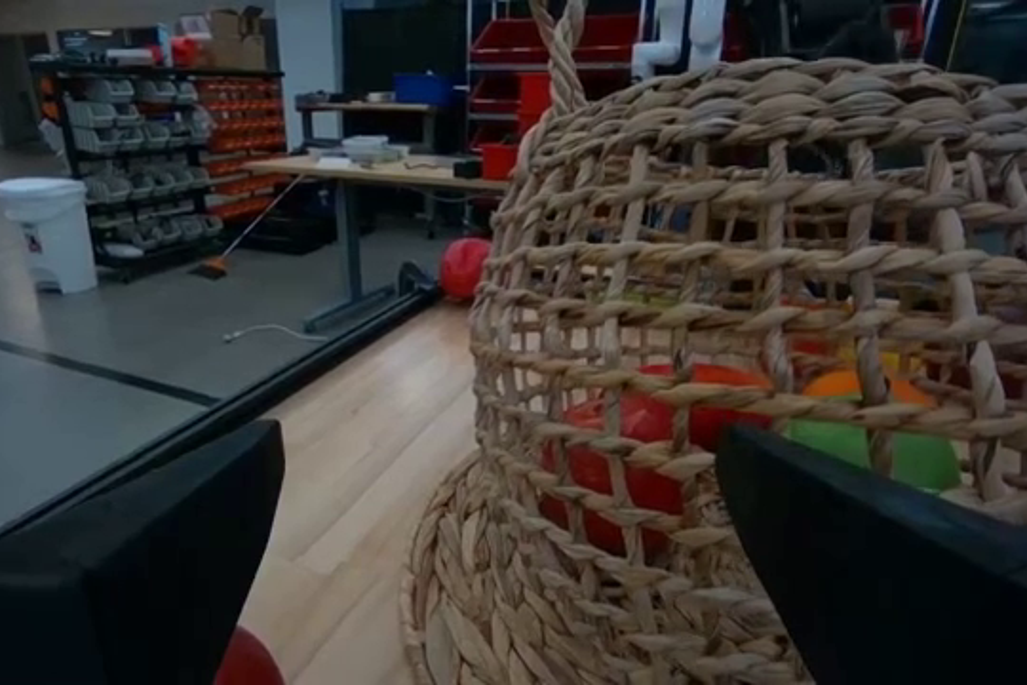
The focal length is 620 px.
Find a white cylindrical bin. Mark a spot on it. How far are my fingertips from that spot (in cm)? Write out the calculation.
Where the fingertips would meet: pixel (514, 455), depth ~ 11.0 cm
White cylindrical bin: pixel (44, 200), depth ~ 285.5 cm
Ahead = object depth - fingertip depth = 285.5 - 11.0 = 274.5 cm
Right of the fingertips ~ -194.5 cm
Down from the fingertips ~ -70.5 cm
Distance = sqrt(ahead**2 + right**2 + down**2) = sqrt(274.5**2 + (-194.5)**2 + (-70.5)**2) = 343.7 cm
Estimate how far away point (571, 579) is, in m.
0.20
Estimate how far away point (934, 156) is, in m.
0.14
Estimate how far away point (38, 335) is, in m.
2.58
